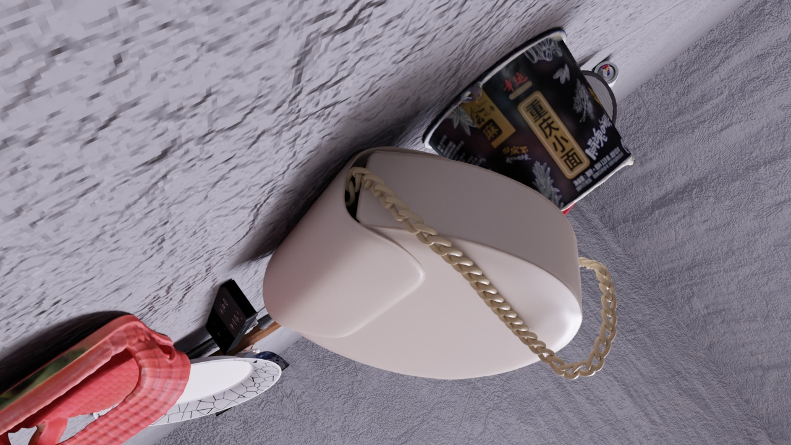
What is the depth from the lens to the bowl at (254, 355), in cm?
75.6
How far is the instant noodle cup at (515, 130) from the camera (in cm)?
44.8
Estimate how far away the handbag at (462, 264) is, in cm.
41.5
